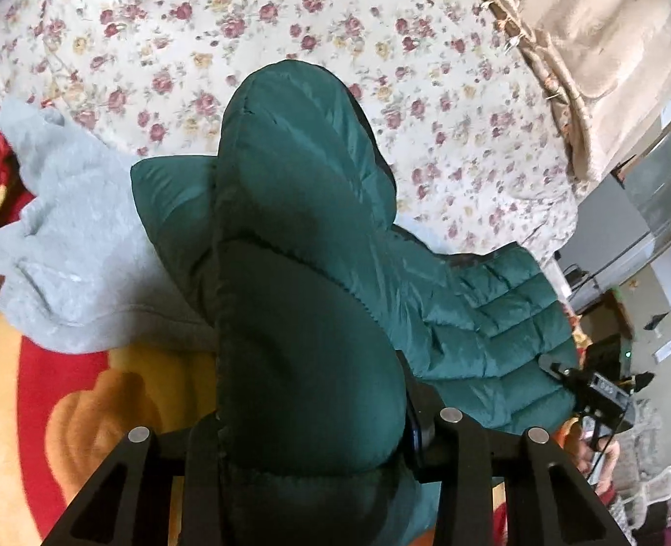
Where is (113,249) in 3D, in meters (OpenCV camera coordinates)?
(-0.191, -0.023, 0.208)

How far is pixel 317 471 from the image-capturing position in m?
0.065

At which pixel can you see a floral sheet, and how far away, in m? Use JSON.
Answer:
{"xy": [291, 31], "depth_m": 0.280}

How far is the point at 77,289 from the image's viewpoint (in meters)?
0.174

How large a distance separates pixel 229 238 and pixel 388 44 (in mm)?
393

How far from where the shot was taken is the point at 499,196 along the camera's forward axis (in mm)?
591

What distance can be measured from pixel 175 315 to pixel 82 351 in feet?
0.275

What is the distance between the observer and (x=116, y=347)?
0.167 m

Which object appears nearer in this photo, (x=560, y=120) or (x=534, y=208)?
(x=560, y=120)

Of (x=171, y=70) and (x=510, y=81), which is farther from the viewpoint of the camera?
(x=510, y=81)

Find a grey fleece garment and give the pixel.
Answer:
(77, 240)

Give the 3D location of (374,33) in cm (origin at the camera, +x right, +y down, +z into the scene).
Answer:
(5.1, -32.2, 30.8)

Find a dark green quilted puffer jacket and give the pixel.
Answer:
[302,211]

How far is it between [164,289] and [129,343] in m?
0.053

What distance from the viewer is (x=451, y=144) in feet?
1.473

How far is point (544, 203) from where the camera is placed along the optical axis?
666 mm

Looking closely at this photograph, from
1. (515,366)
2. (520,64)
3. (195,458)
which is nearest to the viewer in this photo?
(195,458)

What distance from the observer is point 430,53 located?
1.137ft

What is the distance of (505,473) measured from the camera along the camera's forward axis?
0.061m

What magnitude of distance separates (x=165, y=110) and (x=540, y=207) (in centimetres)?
84.6
